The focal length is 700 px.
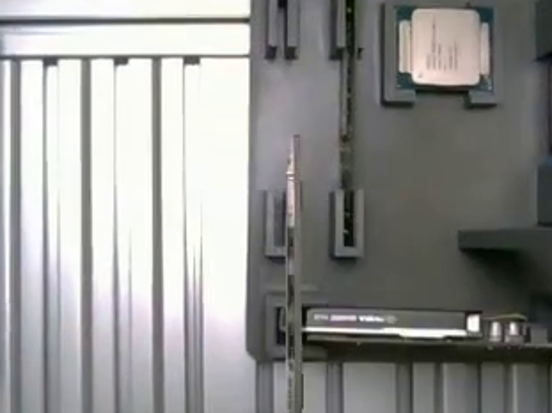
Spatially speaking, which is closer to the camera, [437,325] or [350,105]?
[437,325]

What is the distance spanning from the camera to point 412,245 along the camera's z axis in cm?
39.2

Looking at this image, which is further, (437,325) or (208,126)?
(208,126)

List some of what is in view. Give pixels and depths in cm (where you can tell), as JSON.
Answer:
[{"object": "grey parts holder", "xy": [419, 234], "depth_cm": 39.3}, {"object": "processor", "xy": [442, 46], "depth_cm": 38.7}, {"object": "expansion card", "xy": [473, 325], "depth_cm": 31.8}, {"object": "ram", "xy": [291, 305]}]

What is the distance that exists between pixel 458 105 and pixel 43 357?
272 mm

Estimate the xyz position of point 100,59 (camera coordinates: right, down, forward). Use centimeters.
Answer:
(-10.0, -8.4, 39.5)

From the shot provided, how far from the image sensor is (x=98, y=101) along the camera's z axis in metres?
0.392

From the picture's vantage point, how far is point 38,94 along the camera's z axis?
0.390 m

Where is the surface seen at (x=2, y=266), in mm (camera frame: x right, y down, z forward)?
(-152, 34, 381)

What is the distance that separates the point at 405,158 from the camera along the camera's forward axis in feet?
1.297

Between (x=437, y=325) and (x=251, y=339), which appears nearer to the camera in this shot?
(x=437, y=325)

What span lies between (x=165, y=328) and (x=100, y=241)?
0.200ft

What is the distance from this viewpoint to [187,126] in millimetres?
396

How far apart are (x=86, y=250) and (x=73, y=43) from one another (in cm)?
11.8

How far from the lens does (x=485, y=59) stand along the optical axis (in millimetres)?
389

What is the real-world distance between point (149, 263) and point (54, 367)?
79 millimetres

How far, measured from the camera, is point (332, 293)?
387mm

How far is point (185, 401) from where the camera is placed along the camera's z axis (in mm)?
385
